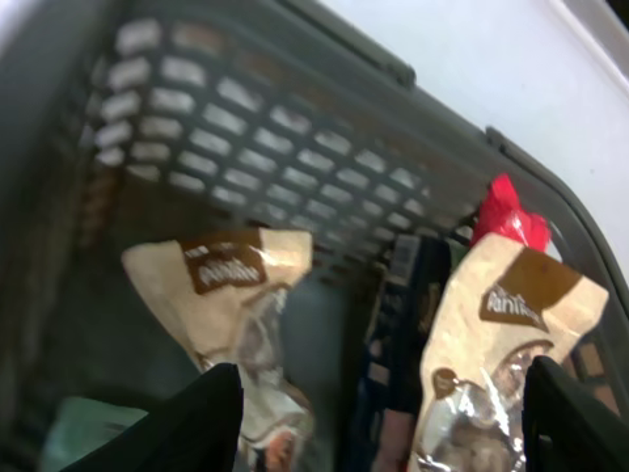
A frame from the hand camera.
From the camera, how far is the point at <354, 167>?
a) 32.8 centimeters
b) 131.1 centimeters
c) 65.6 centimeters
a
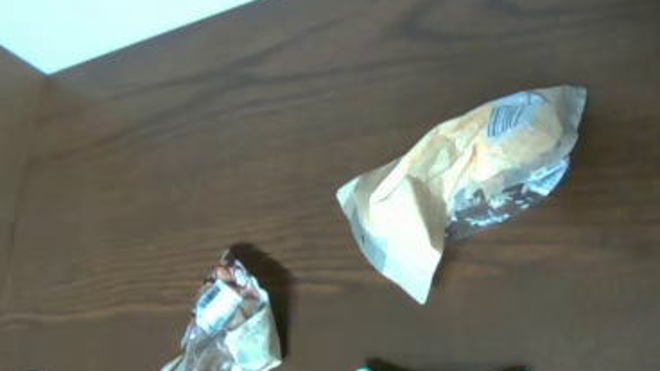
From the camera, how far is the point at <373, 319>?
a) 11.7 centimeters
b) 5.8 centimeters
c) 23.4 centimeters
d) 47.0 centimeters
d
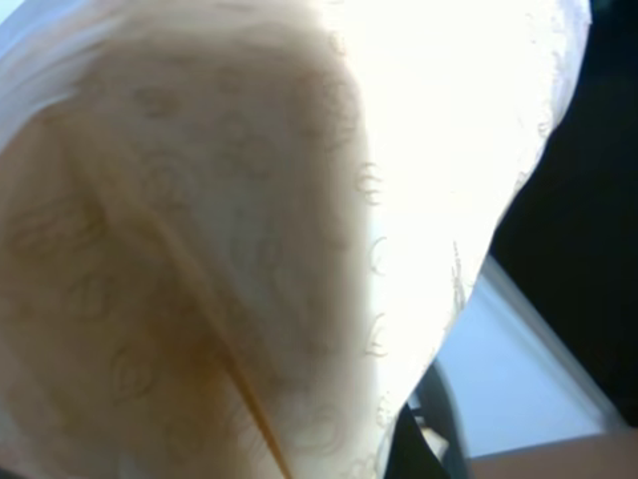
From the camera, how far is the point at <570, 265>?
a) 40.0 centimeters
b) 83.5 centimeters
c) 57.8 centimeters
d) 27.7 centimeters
c
